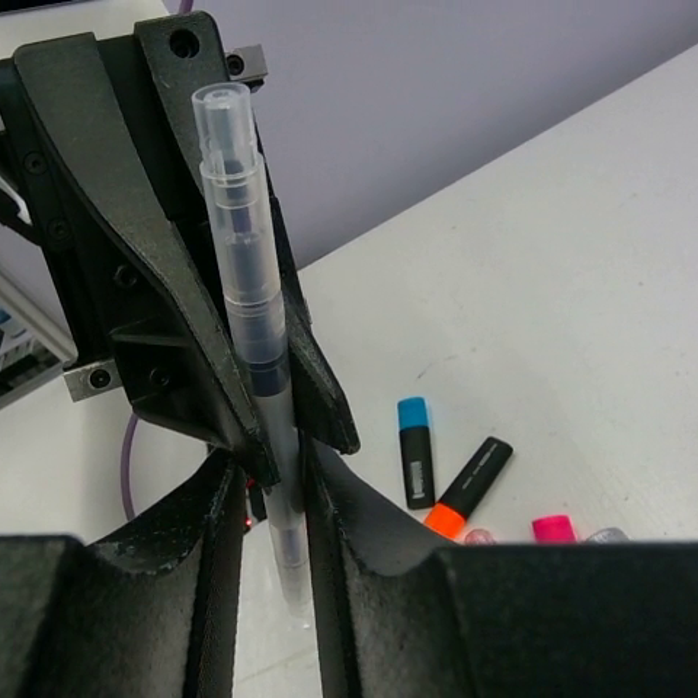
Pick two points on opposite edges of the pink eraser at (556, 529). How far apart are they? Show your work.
True size ≈ 2.6 cm
Edges: (534, 529), (573, 529)
Apparent size = 573 - 534 = 39 px
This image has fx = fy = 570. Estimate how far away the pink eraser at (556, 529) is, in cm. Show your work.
Depth = focal length * true size / apparent size = 570 * 2.6 / 39 = 38.0 cm
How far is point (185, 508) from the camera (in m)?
0.092
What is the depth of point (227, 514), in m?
0.099
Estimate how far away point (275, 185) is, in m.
0.740
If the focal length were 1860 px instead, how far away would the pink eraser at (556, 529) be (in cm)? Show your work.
Depth = focal length * true size / apparent size = 1860 * 2.6 / 39 = 124.0 cm
